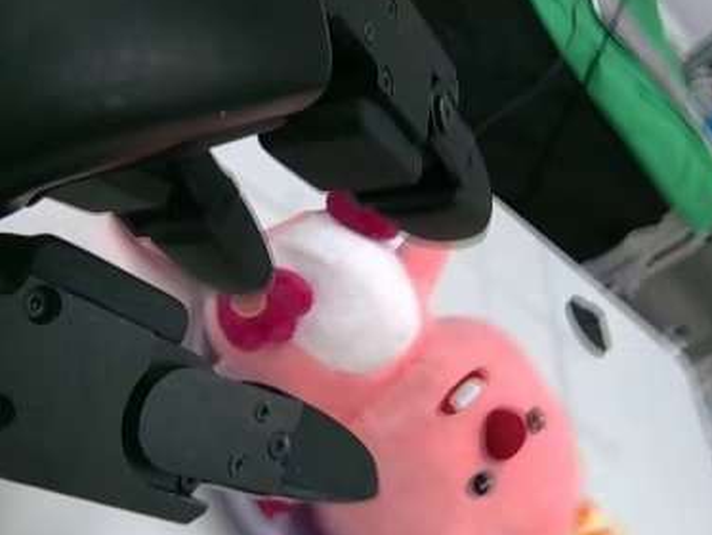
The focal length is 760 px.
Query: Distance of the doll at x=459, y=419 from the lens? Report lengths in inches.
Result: Roughly 11.6 inches.
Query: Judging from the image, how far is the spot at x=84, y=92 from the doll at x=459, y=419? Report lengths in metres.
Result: Roughly 0.248 metres.
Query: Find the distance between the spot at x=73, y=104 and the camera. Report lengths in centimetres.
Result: Roughly 6.4 centimetres.
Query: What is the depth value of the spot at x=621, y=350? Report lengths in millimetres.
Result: Roughly 718 millimetres.
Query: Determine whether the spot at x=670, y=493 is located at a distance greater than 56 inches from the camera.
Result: No.
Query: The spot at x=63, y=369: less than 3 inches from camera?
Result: No.
